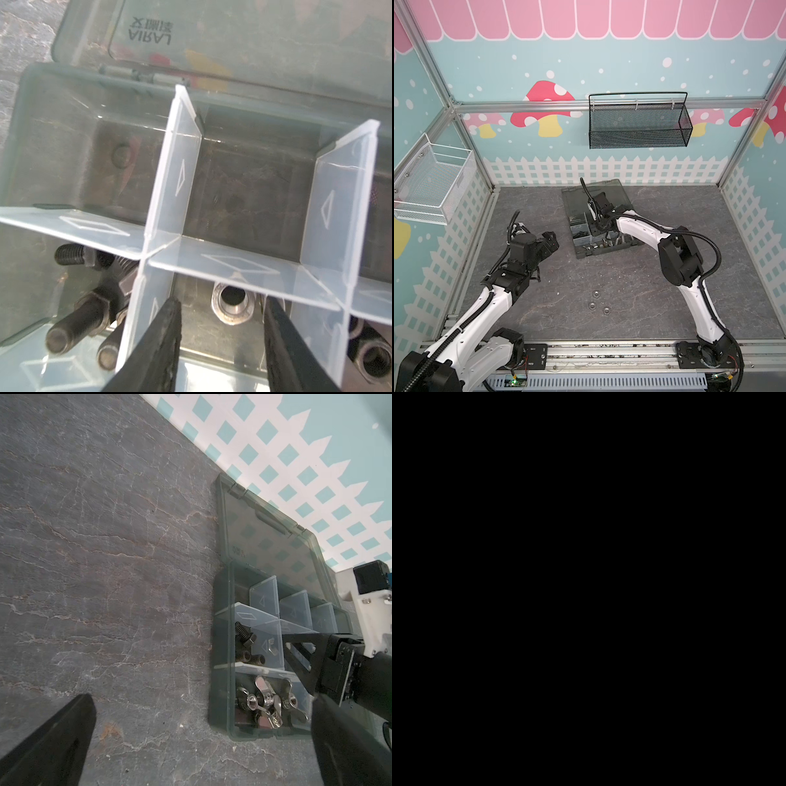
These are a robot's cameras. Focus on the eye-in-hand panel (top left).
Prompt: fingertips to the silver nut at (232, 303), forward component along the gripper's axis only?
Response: About 0.021 m.

